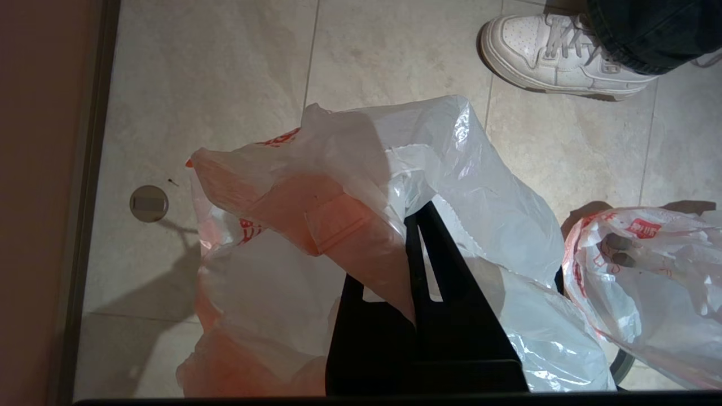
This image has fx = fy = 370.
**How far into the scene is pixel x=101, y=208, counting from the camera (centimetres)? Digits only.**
56.6

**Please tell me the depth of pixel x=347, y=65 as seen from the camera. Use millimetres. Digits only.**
585

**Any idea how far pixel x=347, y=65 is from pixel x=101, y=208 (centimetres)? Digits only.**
44.5

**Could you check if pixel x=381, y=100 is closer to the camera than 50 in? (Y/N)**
Y.

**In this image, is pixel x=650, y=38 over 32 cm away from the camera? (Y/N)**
Y.

